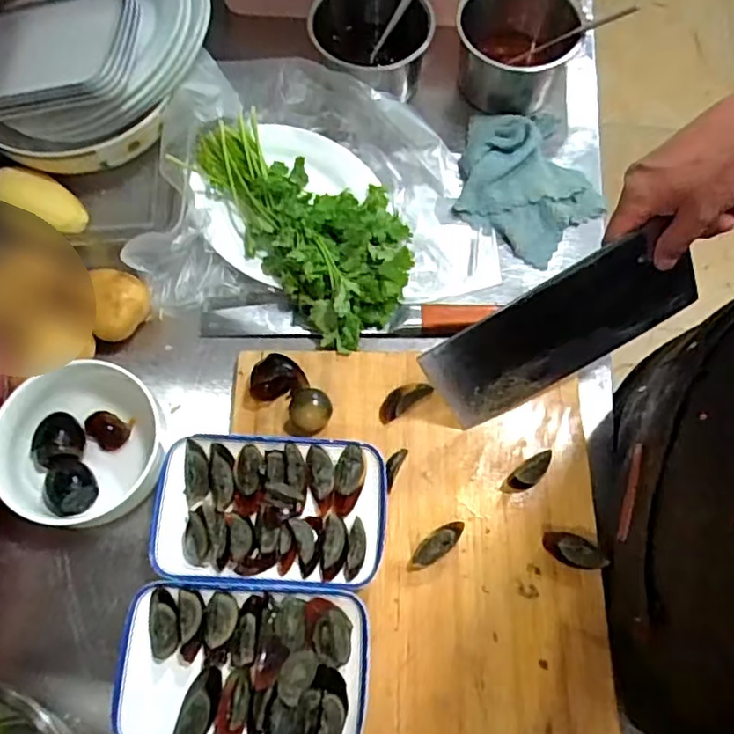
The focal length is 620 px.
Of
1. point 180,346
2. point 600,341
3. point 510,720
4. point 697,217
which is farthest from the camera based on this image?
point 180,346

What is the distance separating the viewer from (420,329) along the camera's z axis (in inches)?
23.60

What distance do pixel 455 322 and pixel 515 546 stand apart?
0.706 feet

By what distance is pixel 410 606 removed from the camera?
1.660ft

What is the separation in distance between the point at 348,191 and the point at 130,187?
0.25 m

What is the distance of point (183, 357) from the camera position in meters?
0.62

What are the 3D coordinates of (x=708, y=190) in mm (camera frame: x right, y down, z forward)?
(231, -120, 417)

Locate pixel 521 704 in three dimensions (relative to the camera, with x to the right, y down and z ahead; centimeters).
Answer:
(12.1, 26.5, 48.4)

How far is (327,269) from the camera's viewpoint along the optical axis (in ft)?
1.92

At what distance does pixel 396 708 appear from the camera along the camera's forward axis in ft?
1.57

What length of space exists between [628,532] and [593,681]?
0.15 metres

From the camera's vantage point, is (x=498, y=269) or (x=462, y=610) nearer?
(x=462, y=610)

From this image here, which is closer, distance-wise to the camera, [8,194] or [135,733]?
[135,733]

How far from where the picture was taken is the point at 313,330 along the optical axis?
0.60m

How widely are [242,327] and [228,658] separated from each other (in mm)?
301

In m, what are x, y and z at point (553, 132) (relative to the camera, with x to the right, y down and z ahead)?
(0.208, -0.262, 0.687)

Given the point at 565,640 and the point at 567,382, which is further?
the point at 567,382

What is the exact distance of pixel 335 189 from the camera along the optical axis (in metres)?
0.66

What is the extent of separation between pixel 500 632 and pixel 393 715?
106 millimetres

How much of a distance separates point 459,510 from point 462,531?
0.02m

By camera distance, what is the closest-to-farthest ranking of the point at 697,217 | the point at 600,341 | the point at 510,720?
the point at 697,217, the point at 510,720, the point at 600,341

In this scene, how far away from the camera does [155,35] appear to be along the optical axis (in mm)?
601

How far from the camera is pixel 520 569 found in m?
0.51
